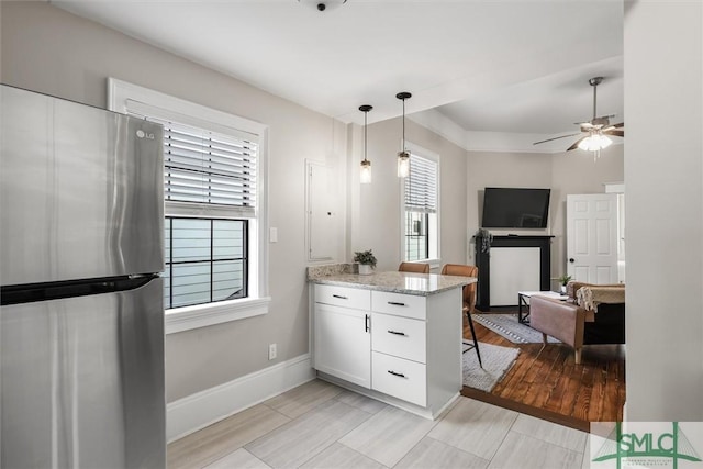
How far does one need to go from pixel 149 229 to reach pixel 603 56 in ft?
9.15

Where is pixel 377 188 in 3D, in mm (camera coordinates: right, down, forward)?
(285, -509, 3855)

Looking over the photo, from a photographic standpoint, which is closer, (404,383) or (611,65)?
(404,383)

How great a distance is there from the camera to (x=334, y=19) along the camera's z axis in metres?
1.91

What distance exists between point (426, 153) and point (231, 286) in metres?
3.20

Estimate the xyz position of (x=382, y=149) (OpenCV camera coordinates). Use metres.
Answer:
(0.35, -0.95, 3.93)

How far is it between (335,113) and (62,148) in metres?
2.52

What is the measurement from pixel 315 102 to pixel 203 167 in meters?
1.18

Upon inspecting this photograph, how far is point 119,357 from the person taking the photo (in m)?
1.20

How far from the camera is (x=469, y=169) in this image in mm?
6051

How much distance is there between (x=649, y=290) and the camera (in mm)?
1038

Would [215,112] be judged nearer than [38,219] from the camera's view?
No

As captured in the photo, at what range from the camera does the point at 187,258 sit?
7.92 feet

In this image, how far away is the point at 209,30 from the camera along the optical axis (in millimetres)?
2021

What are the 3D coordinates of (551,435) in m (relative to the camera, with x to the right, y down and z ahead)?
(1.27, 1.27, 2.21)

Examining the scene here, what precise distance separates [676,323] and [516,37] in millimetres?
1837

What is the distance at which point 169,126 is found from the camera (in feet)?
7.32

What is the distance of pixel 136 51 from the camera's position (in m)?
2.09

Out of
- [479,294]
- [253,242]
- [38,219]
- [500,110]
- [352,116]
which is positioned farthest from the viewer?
[479,294]

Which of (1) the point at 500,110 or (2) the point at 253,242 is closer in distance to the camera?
(2) the point at 253,242

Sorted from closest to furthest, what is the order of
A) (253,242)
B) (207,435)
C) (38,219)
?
(38,219), (207,435), (253,242)

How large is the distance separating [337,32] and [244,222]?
1.51 meters

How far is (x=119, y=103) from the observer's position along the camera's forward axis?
1967 millimetres
